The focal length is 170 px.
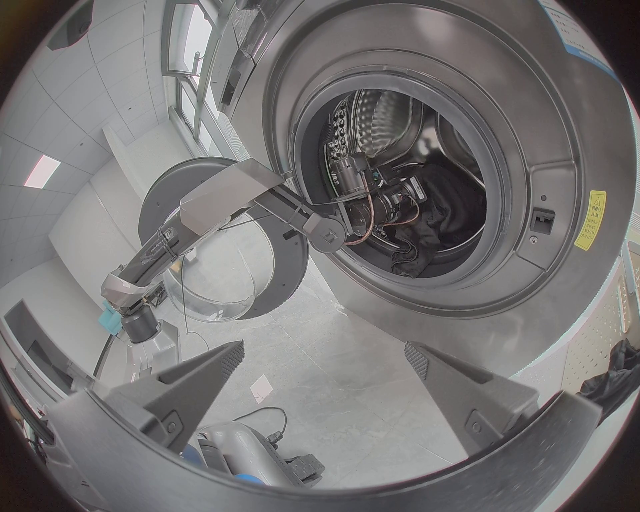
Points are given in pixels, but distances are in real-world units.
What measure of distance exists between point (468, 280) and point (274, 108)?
0.367 metres

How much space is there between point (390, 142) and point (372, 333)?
0.586m

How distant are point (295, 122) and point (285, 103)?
0.033 meters

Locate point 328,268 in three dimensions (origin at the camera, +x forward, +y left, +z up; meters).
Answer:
(0.496, -0.025, -0.040)

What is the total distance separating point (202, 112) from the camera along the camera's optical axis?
1.703 meters

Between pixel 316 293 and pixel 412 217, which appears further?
pixel 316 293

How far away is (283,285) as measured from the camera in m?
0.445

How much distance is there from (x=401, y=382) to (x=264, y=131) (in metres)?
0.674

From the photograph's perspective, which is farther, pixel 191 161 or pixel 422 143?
pixel 422 143

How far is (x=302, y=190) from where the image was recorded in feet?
1.053

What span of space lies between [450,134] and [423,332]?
439mm

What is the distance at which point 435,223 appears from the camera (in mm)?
264

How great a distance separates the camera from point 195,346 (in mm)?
824

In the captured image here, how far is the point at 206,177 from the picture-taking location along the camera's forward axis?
0.284 metres

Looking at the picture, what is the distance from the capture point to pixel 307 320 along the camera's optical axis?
70.9 cm

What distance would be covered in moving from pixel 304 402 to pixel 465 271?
574mm

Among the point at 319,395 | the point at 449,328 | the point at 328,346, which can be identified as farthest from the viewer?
the point at 328,346

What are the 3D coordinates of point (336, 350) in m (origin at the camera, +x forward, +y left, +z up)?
(0.552, -0.058, -0.330)

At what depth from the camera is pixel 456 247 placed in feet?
0.782

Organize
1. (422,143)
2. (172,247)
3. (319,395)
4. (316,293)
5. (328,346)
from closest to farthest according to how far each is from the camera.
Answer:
(172,247), (422,143), (319,395), (328,346), (316,293)

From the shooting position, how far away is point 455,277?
0.632 ft

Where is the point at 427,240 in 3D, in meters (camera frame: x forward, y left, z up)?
(0.282, -0.194, 0.026)

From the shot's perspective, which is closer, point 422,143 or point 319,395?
point 422,143
